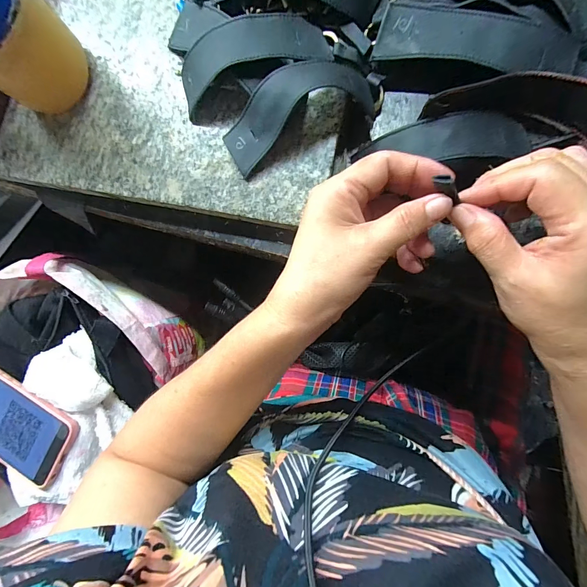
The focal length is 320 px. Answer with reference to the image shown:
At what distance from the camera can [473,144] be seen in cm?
23.7

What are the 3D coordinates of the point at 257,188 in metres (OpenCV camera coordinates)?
(-0.030, -0.084, 0.260)

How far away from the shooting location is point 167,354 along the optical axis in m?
0.40

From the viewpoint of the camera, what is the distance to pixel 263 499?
7.82 inches

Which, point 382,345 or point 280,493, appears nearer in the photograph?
point 280,493

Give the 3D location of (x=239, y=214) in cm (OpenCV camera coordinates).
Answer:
(-4.5, -6.4, 26.2)

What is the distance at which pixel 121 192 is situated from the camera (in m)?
0.27

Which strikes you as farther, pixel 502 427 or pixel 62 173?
pixel 502 427

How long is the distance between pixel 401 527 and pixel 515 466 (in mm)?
270

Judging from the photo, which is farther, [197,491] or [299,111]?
[299,111]

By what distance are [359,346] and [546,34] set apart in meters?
0.28

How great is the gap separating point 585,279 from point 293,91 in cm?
20.5

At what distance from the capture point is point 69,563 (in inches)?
6.24

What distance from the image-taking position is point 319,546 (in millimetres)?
183

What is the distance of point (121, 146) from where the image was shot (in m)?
0.28

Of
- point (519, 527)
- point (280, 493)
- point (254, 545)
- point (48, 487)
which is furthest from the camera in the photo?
point (48, 487)

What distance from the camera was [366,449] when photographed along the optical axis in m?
0.28

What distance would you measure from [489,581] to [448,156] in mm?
257

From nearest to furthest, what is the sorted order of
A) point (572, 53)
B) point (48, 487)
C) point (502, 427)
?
1. point (572, 53)
2. point (48, 487)
3. point (502, 427)

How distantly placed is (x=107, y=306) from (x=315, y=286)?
28.0 centimetres

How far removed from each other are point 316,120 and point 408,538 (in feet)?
0.96

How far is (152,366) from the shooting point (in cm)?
35.9

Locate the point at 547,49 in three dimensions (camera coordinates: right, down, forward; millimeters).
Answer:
(174, -168, 239)
